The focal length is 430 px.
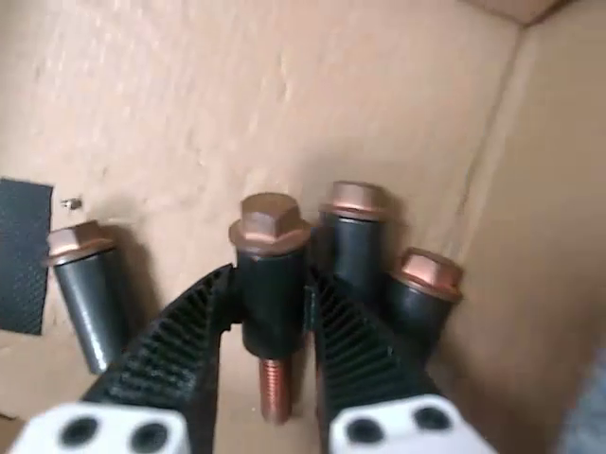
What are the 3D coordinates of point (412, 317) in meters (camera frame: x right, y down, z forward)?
(0.032, 0.026, 0.118)

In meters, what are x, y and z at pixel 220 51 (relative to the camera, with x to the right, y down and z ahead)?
(-0.020, -0.044, 0.111)

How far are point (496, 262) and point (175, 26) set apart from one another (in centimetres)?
10.4

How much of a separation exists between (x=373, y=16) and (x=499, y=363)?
94mm

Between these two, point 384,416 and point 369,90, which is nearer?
point 384,416

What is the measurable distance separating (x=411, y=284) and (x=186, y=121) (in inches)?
2.92

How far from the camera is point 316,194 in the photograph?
4.62 inches

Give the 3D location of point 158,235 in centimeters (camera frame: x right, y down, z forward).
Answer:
(-4.0, 0.4, 12.4)

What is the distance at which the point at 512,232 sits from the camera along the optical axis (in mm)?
113

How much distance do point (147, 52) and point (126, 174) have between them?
0.033 meters

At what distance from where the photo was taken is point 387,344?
99 mm

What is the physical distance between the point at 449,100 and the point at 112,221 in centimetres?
9.8

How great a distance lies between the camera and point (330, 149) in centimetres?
11.5

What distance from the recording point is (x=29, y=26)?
0.111 m

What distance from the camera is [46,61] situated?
0.113 m

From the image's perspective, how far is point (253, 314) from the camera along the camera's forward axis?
0.115 metres

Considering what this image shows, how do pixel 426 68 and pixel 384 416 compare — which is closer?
pixel 384 416

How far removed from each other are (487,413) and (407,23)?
0.101 metres

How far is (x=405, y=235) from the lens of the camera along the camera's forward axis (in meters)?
0.120

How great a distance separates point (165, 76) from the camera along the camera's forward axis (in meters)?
0.112
